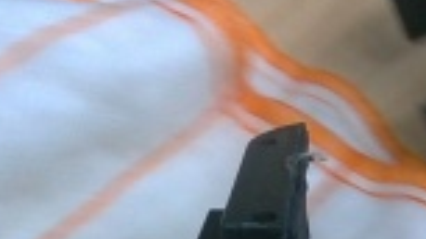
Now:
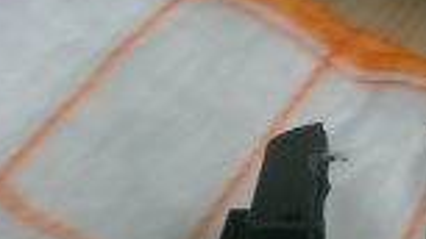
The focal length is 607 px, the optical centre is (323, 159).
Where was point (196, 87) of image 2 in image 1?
hidden
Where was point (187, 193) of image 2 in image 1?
out of view
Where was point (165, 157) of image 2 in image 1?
hidden
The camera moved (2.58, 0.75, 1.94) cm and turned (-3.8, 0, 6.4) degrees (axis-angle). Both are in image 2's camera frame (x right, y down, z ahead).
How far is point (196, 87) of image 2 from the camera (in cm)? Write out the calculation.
Match in image 1: hidden, so can't triangulate
Estimated depth ≈ 16.9 cm
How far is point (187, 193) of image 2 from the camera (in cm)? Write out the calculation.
Match in image 1: out of view, so can't triangulate
Estimated depth ≈ 15.2 cm
